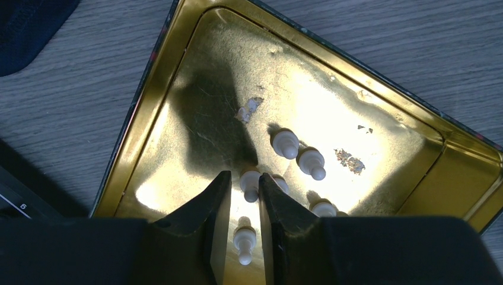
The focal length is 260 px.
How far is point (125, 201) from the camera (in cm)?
17.0
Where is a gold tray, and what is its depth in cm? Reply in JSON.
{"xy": [409, 166], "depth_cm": 16.4}
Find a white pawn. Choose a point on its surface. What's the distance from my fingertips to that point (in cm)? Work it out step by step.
Where the fingertips would meet: at (243, 176), depth ≈ 14.9 cm
White pawn: at (311, 160), depth ≈ 15.5 cm
Ahead = object depth - fingertip depth = 15.5 - 14.9 = 0.6 cm
Right of the fingertips ≈ 4.1 cm
Down from the fingertips ≈ -0.9 cm
Total distance = √(ahead² + right² + down²) = √(0.6² + 4.1² + (-0.9)²) = 4.2 cm
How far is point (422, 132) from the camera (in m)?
0.158
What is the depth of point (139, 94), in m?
0.102
